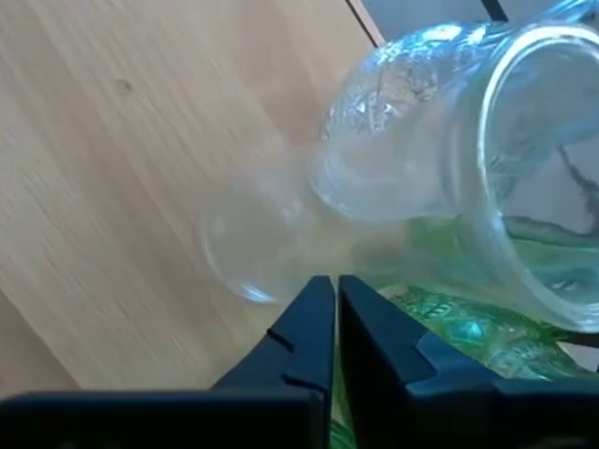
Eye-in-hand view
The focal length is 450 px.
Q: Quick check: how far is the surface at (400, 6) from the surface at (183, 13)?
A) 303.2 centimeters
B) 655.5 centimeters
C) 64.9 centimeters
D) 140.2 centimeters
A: D) 140.2 centimeters
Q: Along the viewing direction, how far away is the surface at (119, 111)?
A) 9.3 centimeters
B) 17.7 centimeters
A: B) 17.7 centimeters
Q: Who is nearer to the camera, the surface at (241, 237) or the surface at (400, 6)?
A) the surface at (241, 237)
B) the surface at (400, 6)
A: A) the surface at (241, 237)
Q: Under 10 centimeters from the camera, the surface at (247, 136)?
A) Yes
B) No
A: B) No
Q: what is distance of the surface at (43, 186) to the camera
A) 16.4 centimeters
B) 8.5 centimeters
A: A) 16.4 centimeters
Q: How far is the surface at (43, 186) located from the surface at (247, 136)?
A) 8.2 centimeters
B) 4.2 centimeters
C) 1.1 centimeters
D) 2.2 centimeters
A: A) 8.2 centimeters
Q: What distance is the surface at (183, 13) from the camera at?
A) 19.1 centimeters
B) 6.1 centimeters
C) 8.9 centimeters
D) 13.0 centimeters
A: A) 19.1 centimeters
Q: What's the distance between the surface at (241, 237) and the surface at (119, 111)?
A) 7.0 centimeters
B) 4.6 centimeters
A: A) 7.0 centimeters
